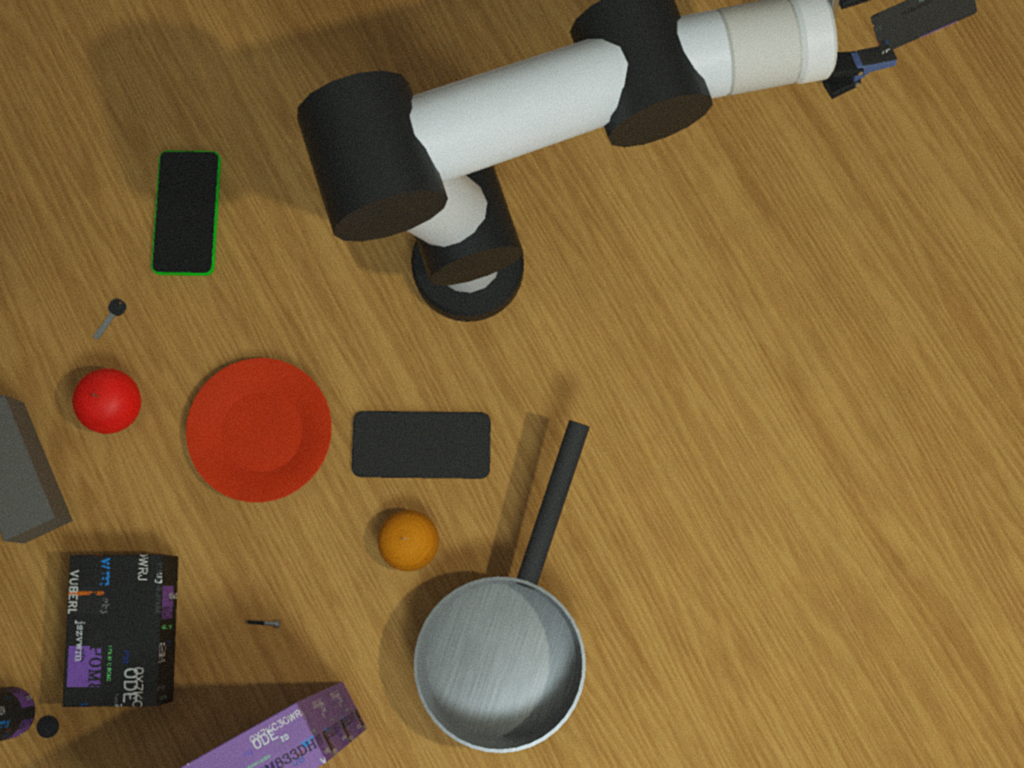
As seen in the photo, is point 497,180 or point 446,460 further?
point 446,460

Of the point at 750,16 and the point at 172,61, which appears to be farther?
the point at 172,61

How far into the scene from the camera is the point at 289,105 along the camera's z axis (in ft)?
4.673

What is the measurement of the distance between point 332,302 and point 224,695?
0.440m

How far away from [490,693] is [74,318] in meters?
0.620

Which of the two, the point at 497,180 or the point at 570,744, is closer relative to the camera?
the point at 497,180

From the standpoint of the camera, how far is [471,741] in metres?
1.226

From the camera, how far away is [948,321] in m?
1.374

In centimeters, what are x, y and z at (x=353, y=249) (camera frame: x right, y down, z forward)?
(-17.9, -15.2, 139.4)

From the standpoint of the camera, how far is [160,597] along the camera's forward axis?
1.269 m

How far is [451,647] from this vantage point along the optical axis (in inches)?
51.71

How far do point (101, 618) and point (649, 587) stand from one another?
57.2 centimetres

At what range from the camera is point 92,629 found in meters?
1.263

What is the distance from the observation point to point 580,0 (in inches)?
56.85

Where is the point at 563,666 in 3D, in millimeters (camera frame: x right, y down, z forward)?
(55, 299, 1309)

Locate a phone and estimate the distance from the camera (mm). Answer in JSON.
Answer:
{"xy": [186, 213], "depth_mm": 1394}

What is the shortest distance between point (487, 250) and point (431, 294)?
0.205 m

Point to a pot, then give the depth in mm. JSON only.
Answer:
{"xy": [506, 643], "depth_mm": 1314}

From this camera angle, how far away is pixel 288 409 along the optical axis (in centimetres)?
135.9
